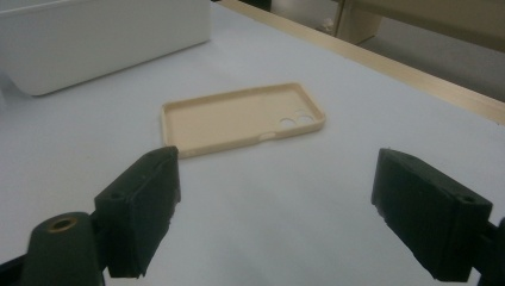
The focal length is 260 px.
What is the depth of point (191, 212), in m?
0.20
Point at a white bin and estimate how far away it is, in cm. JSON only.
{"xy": [88, 41], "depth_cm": 30.2}
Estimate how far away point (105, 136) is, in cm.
26.2
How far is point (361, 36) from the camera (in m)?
1.95
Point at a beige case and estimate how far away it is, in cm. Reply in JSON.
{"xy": [238, 119], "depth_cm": 28.1}
